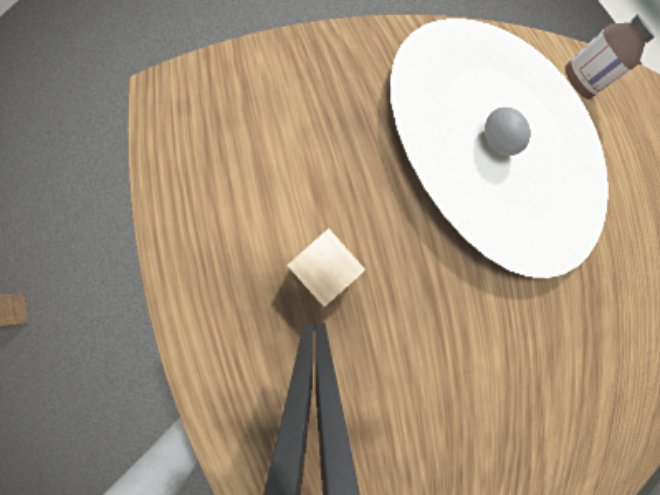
[request] The plate located at column 485, row 187 — depth?
a. 8.1 in b. 17.1 in
[reply] a. 8.1 in
[request] Report the point-to-point distance between the block located at column 326, row 267 and the ball located at column 506, row 131.
a. 6.5 in b. 64.7 in c. 14.0 in d. 30.1 in
[reply] a. 6.5 in
[request] If I'm looking through this camera, how far away is the block located at column 326, row 267?
a. 6.5 in b. 3.6 in
[reply] a. 6.5 in
